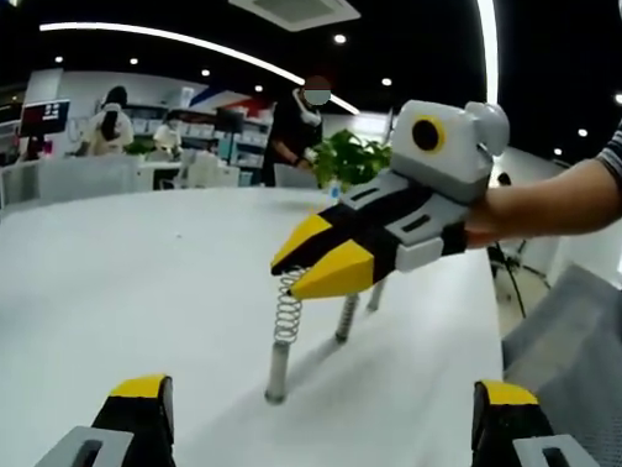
**Question:** What is the distance between point (x=221, y=125) and point (x=500, y=349), measured point to point in inches?
**Answer:** Somewhere around 160.6 inches.

**Question:** What is the distance between point (x=227, y=351) and point (x=354, y=105), measured point to point in inches?
**Answer:** Somewhere around 220.8 inches.

**Question:** What is the distance between point (x=191, y=339) and point (x=354, y=173), measured point to point in inches?
**Answer:** Somewhere around 32.0 inches.

